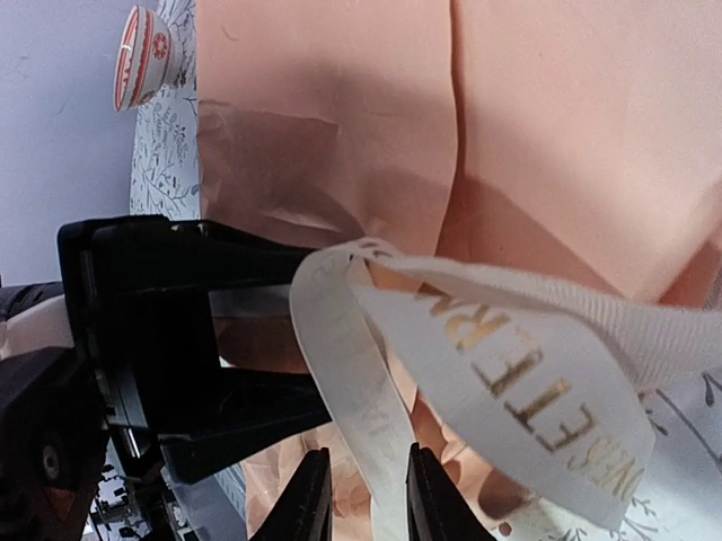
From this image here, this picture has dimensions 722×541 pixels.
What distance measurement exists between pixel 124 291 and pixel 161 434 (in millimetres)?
50

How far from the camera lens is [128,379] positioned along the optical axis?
0.106 metres

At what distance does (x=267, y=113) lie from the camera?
13.3 cm

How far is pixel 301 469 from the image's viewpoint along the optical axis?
8.0cm

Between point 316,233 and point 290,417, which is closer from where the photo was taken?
point 290,417

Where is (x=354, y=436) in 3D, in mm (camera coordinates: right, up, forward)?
(-3, -58, 125)

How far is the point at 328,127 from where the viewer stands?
0.125 meters

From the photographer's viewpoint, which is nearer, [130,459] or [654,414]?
[654,414]

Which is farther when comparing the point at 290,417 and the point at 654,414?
the point at 290,417

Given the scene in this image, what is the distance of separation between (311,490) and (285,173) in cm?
11.0

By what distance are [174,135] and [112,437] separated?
0.321 meters

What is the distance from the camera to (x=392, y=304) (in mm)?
68

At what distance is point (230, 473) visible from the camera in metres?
0.323

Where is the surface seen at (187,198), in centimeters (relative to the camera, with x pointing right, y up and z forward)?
(-15.8, 6.3, 31.9)

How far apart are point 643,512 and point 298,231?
0.533 feet

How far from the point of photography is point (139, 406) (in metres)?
0.107

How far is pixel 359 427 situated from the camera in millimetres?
125
